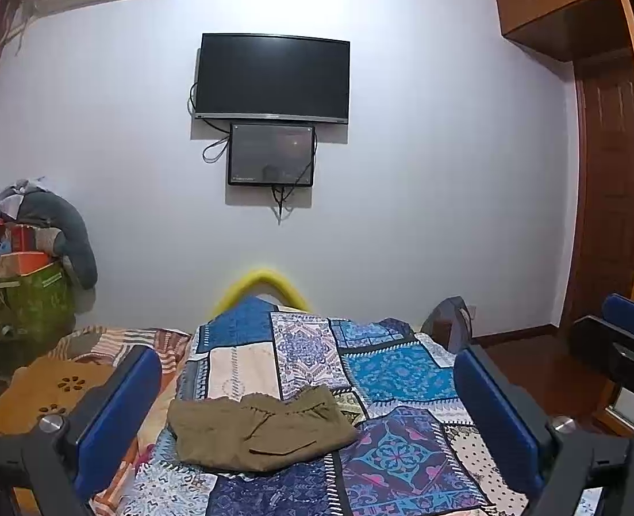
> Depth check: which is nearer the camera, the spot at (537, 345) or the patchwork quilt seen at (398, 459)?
patchwork quilt seen at (398, 459)
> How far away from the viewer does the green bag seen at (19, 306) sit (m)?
1.08
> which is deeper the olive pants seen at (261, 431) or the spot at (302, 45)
spot at (302, 45)
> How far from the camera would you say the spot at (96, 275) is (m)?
1.51
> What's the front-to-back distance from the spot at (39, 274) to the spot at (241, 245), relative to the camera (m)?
0.51
